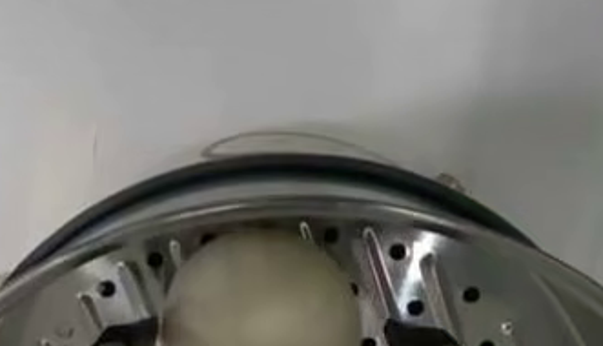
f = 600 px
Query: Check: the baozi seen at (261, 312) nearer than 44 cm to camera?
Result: Yep.
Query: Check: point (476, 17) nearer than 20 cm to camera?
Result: Nope.
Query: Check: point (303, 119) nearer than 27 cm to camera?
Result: Nope.
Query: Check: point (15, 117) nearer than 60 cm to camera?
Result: Yep.
